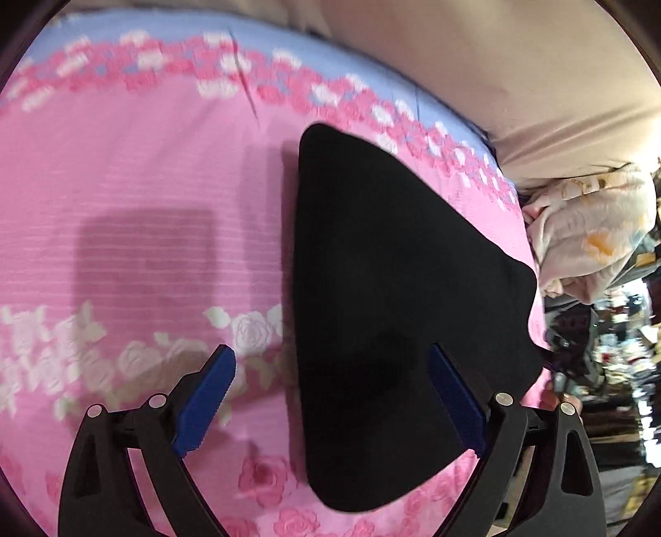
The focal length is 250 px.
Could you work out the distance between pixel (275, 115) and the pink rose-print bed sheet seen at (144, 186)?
About 0.127 meters.
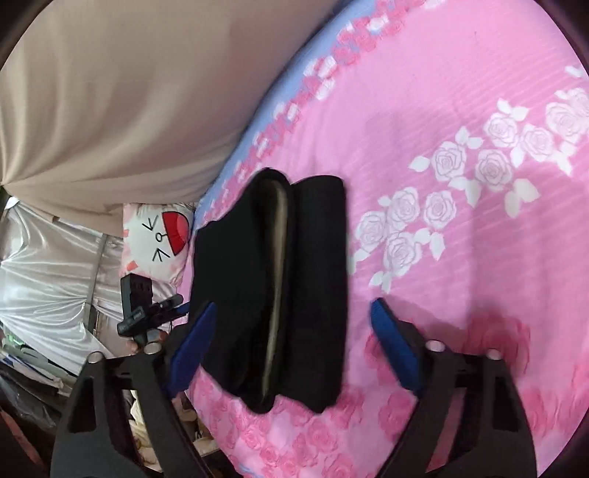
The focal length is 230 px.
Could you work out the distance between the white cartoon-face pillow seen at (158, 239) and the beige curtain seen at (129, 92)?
About 0.654 meters.
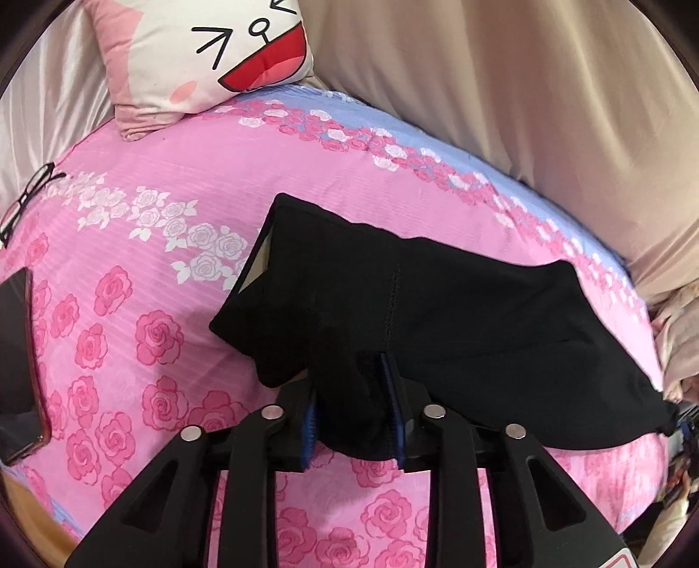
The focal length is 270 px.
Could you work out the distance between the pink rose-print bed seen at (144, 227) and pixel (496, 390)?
About 0.301 meters.
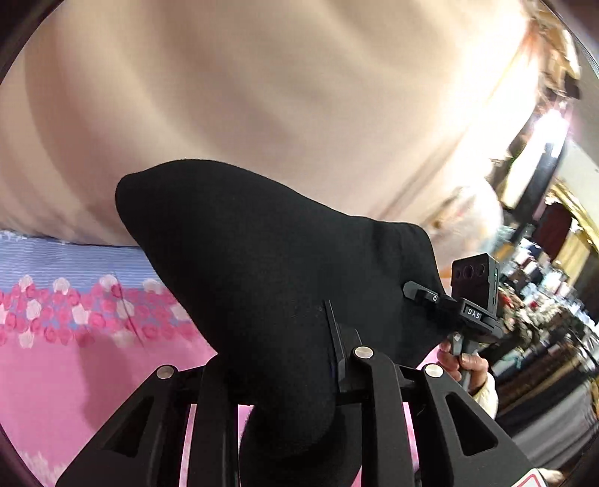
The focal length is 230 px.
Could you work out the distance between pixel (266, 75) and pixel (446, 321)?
About 0.337 meters.
